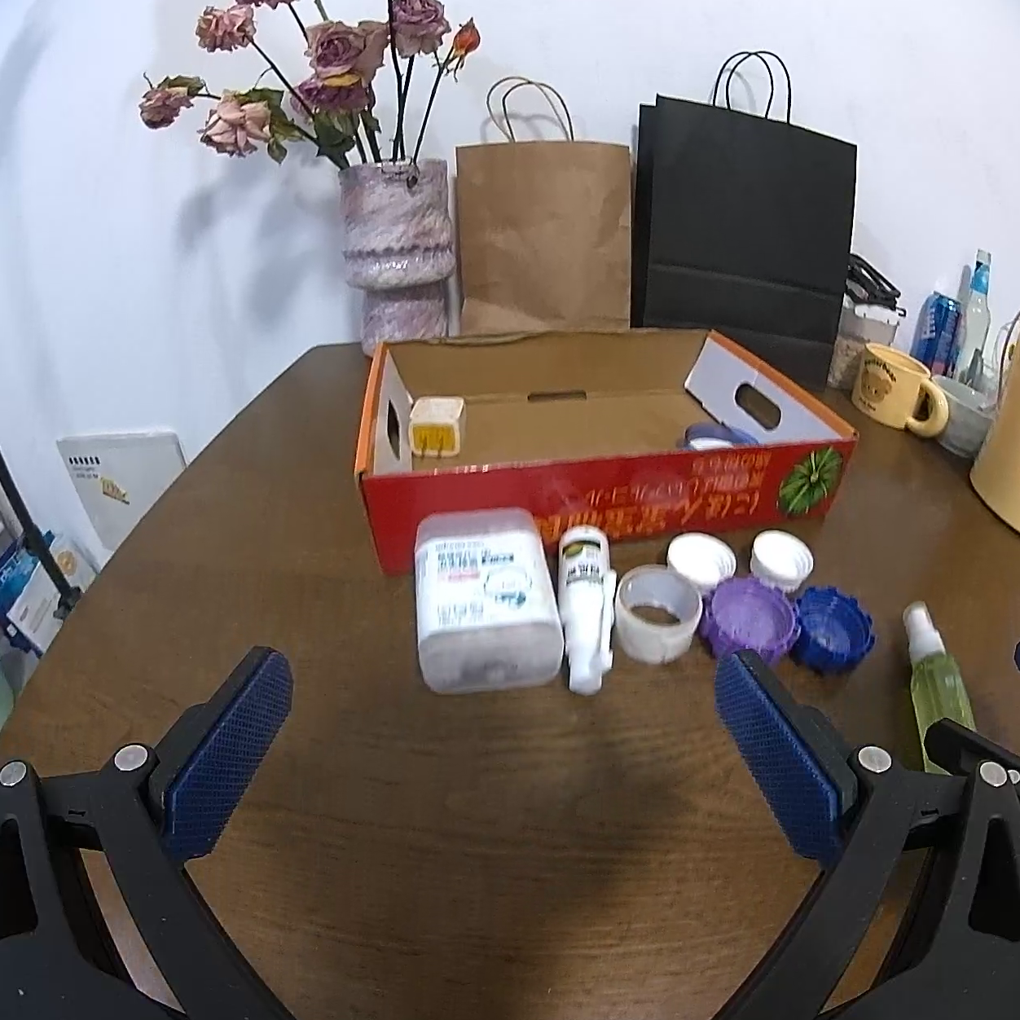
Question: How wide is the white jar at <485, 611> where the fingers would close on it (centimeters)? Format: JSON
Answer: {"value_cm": 6.1}

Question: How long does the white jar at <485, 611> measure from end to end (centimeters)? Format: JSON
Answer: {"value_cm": 9.0}

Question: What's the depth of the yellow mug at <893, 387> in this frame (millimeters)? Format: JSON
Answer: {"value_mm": 438}

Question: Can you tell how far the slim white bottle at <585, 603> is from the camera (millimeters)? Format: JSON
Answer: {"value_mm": 231}

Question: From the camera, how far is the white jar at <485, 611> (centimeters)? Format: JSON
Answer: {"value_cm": 20.9}

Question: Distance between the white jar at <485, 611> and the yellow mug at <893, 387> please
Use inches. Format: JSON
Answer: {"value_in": 21.3}

